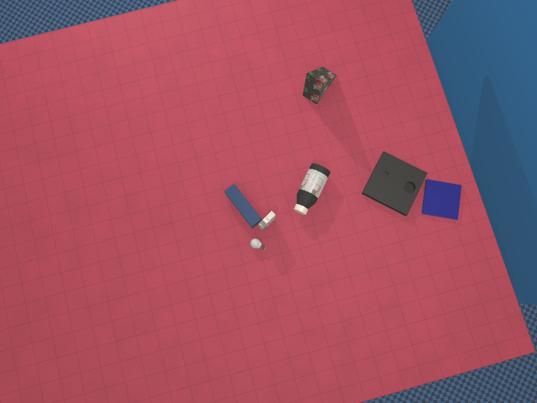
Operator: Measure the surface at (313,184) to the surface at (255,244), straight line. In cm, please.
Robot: 18.8 cm
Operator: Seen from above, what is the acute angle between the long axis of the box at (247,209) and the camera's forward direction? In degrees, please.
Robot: 38°
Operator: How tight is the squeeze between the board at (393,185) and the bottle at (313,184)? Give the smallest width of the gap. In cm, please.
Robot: 8.7 cm
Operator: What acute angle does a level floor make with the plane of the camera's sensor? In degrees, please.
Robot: 10°
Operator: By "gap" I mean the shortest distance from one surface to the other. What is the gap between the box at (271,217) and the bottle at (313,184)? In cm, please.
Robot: 4.5 cm
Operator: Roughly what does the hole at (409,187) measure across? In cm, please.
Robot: 2.7 cm
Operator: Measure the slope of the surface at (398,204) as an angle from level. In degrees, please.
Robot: 1°
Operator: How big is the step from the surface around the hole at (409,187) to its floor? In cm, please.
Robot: 1.4 cm
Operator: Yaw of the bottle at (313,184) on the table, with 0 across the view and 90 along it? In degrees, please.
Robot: 64°
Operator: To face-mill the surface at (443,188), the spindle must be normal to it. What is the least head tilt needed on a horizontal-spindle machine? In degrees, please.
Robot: 90°
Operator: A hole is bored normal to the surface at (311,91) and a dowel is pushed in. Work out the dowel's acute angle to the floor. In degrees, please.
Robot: 0°
